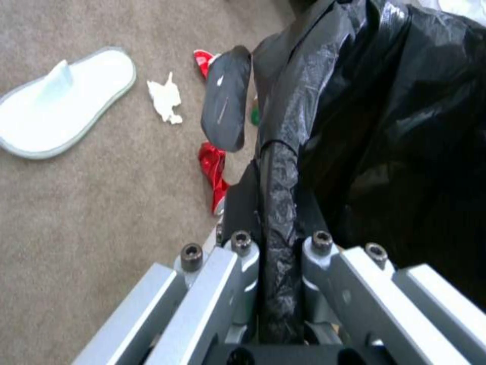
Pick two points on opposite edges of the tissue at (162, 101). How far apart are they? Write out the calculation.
True size ~ 6.8 cm
Edge pixels: (153, 105), (180, 96)
Size in pixels = sqrt((180 - 153)**2 + (105 - 96)**2) = 28 px
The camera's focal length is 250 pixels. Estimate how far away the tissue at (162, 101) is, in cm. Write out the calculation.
Distance = focal length * true size / size in pixels = 250 * 6.8 / 28 = 60.7 cm
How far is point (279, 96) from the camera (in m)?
0.114
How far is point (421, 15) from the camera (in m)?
0.150
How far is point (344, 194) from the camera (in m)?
0.199
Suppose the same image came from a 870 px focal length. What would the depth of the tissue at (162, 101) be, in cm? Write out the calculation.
Distance = focal length * true size / size in pixels = 870 * 6.8 / 28 = 211.3 cm
